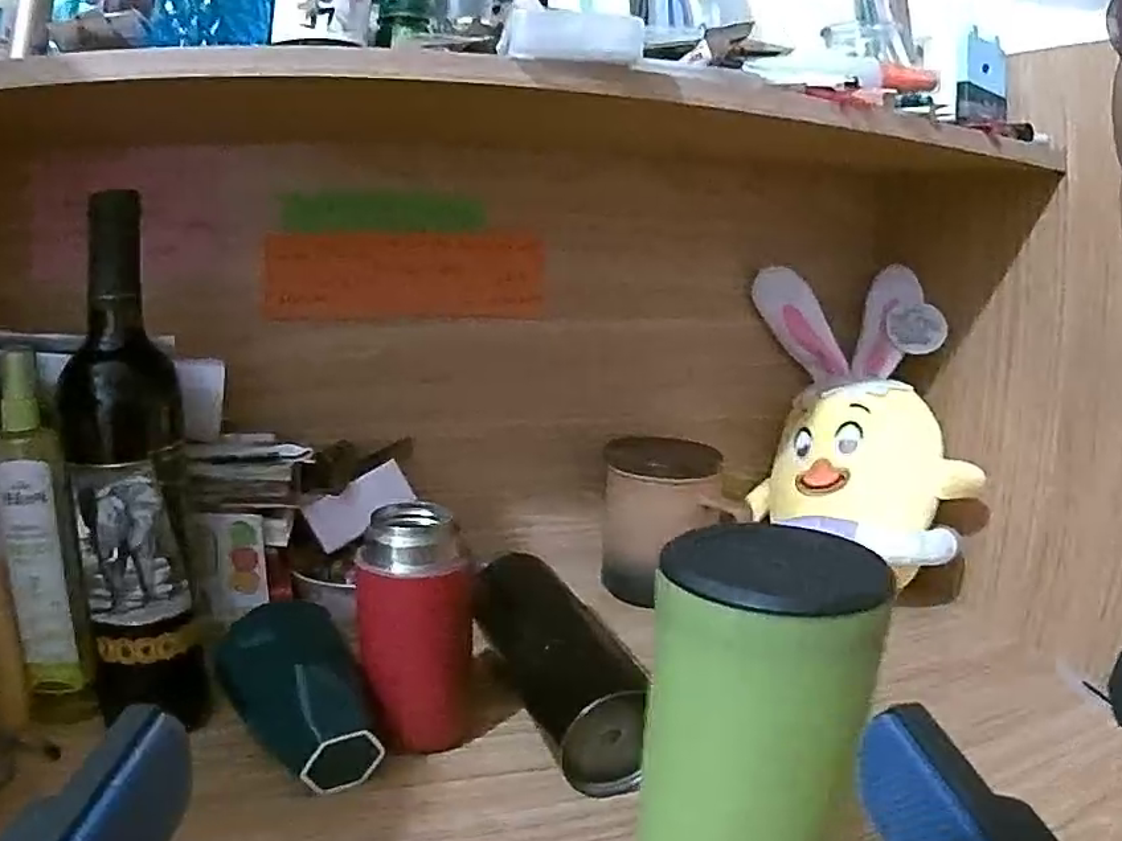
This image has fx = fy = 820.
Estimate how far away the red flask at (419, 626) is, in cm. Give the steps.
Real span ≈ 5.7 cm
Edges: (358, 628), (470, 626)
Span in pixels = √((470 - 358)² + (628 - 626)²) = 112 px
Distance from the camera = focal length × real span / span in pixels = 820 × 5.7 / 112 = 41.7 cm
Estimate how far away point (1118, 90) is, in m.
0.342
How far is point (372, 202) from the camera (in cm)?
55.0
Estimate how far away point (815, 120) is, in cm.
39.6
